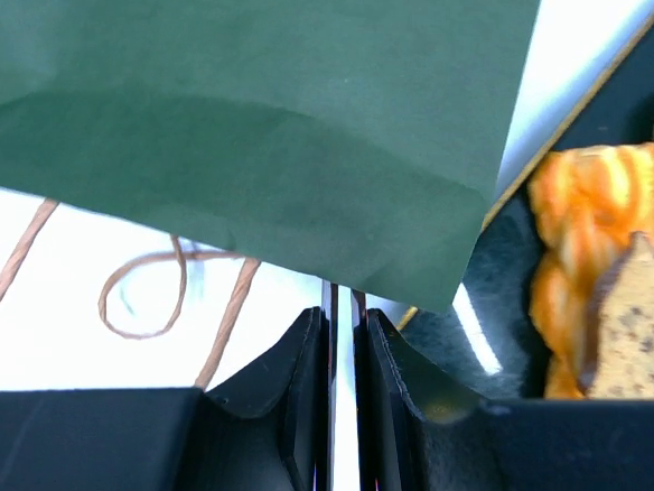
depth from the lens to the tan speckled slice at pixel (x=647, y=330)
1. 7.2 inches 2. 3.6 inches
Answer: 1. 7.2 inches
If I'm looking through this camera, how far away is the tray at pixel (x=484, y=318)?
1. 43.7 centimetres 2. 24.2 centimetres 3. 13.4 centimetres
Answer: 2. 24.2 centimetres
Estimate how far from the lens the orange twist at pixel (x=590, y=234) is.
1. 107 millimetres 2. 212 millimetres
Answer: 2. 212 millimetres
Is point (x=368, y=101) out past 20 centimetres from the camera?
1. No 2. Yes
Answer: 1. No
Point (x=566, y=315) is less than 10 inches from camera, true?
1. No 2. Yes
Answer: 2. Yes
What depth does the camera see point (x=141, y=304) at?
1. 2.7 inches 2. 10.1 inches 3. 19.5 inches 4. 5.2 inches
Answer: 2. 10.1 inches
